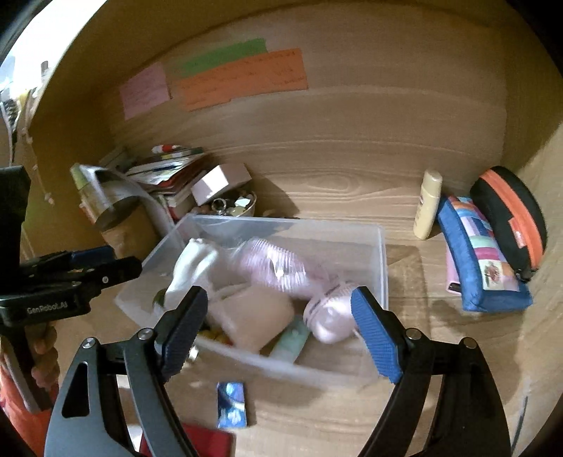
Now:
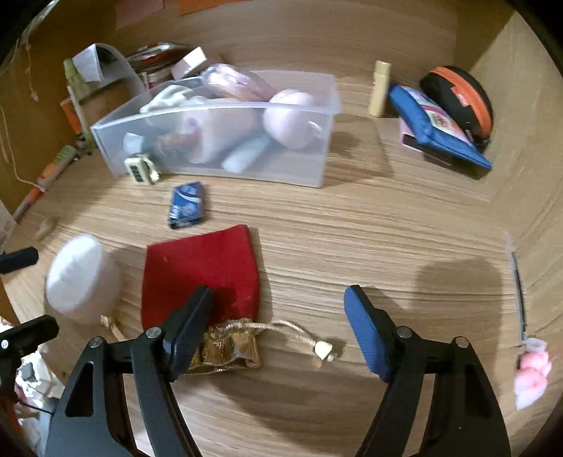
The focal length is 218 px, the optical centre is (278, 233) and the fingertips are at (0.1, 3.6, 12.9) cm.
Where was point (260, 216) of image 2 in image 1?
[299, 425]
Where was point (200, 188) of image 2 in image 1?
[242, 392]
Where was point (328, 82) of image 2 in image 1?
[374, 233]
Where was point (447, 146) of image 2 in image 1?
[495, 309]
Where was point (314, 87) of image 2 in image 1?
[359, 238]
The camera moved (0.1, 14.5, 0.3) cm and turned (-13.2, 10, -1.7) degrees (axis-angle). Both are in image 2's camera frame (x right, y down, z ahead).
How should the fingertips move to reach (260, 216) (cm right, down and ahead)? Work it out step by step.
Same point in image 1: (299, 425)
Lens distortion: too large to triangulate
Depth by eye ≈ 16.5 cm
Right of the camera = (x - centre x) × depth / focal length = (260 - 278) × 16.5 / 218 = -1.4 cm
Down from the camera = (y - centre y) × depth / focal length = (216 - 233) × 16.5 / 218 = -1.3 cm
Offset = (right, down, depth) - fingertips = (-1.4, -1.3, 16.5) - (0.1, 3.6, 12.9) = (-1.5, -4.9, 3.6) cm
Would the fingertips close on that exact spot? no
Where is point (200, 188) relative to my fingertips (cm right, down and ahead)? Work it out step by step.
Same point in image 1: (242, 392)
Lens distortion: too large to triangulate
Depth by eye ≈ 17.9 cm
Right of the camera ≈ -6.8 cm
Down from the camera ≈ -3.9 cm
Offset = (right, down, depth) - fingertips = (-6.8, -3.9, 17.9) - (0.1, 3.6, 12.9) = (-6.9, -7.5, 5.0) cm
Would the fingertips close on that exact spot? no
